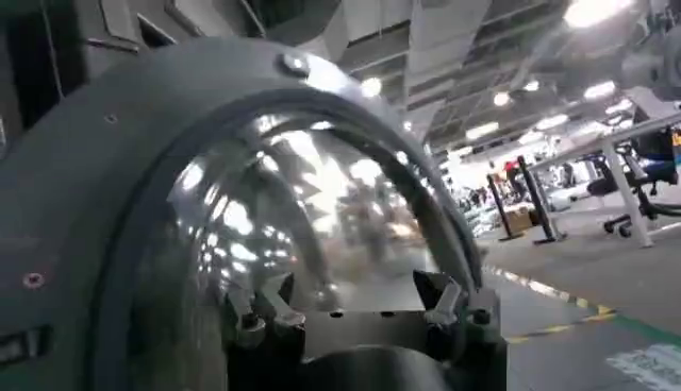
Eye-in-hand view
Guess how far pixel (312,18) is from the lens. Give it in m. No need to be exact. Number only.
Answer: 4.84
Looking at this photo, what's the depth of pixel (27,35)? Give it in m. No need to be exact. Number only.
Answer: 0.32
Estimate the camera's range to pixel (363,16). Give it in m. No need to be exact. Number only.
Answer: 5.25
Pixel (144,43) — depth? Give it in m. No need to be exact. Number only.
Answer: 0.42
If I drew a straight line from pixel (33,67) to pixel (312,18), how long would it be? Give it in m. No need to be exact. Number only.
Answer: 5.12
